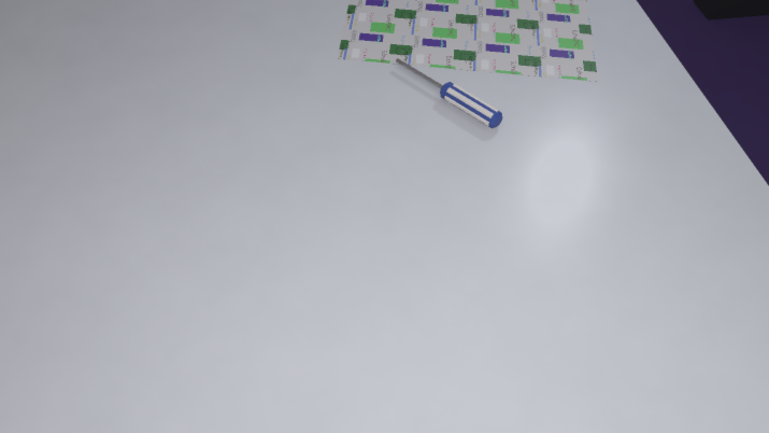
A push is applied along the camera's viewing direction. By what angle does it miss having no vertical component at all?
Approximately 46 deg.
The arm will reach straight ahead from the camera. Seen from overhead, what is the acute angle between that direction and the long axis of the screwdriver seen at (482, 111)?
Approximately 49 deg.
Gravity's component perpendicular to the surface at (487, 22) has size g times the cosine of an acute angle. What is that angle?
Approximately 0 deg.
